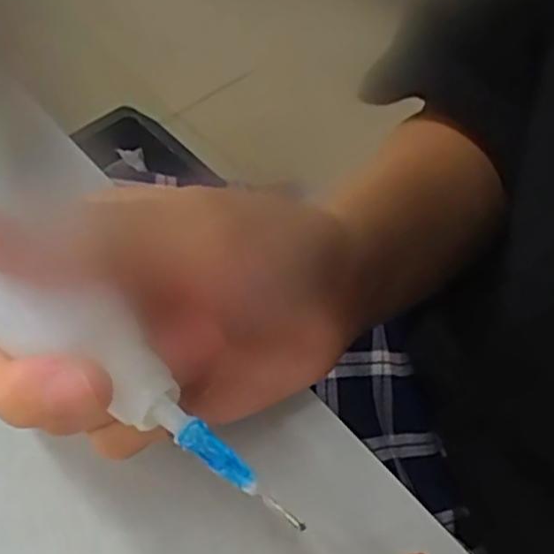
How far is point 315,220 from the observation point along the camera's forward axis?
0.197 metres

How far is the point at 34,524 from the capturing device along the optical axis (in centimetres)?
19.1

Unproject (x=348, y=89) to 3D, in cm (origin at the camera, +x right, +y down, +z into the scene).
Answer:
(4.1, -11.3, 46.6)

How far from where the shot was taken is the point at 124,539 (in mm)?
191

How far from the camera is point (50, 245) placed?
5.92 inches

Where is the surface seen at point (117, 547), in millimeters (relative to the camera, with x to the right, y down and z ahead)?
(-45, 76, 189)

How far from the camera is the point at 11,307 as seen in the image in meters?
0.146

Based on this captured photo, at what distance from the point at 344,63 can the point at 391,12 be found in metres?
0.037

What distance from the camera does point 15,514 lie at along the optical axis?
7.61 inches

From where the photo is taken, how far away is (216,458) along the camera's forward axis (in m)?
0.139

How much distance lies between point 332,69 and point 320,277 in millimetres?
281

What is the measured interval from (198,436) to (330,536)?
0.088m

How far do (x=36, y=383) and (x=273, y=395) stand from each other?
0.304 feet

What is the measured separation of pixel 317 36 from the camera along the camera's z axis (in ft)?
1.414

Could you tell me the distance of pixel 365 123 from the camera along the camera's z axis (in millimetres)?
488

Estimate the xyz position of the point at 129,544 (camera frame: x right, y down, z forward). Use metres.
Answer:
(-0.041, 0.076, 0.191)
